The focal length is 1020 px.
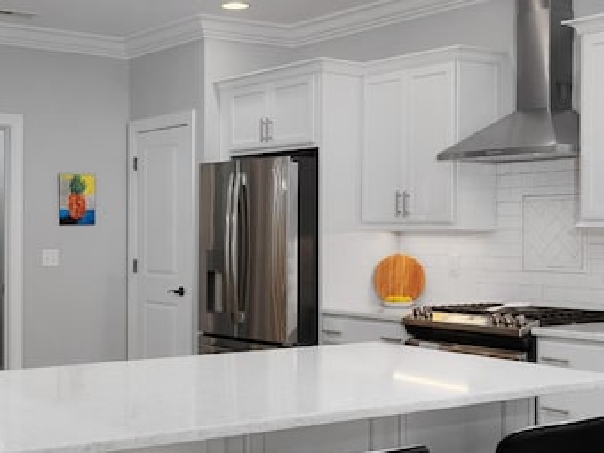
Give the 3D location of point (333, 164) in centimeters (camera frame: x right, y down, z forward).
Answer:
(17, -34, 565)

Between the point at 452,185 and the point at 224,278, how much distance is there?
145cm

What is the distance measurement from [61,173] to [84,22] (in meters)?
1.03

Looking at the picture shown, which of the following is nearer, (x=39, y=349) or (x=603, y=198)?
(x=603, y=198)

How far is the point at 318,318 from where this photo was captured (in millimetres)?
5654

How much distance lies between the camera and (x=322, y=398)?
95.4 inches

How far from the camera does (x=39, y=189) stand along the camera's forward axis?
6637mm

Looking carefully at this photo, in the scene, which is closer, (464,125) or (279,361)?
(279,361)

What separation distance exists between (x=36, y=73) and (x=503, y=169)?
3.14 m

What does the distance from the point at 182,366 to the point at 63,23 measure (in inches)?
158

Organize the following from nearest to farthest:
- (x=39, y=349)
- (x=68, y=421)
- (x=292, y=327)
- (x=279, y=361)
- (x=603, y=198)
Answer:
(x=68, y=421), (x=279, y=361), (x=603, y=198), (x=292, y=327), (x=39, y=349)

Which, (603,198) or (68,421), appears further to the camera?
(603,198)

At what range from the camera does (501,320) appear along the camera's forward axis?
4556mm

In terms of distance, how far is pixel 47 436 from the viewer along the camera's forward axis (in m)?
1.93

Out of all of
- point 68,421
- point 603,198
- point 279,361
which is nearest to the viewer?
point 68,421

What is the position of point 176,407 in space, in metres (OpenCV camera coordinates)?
(-0.28, 0.40, 2.25)

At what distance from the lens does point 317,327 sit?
566 cm

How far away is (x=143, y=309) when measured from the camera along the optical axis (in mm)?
6814

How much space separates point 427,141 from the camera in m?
5.35

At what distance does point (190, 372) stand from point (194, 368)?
75mm

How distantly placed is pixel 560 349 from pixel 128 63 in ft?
12.6

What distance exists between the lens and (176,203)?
6.52 m

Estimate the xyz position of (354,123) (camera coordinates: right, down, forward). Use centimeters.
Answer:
(29, -57, 574)
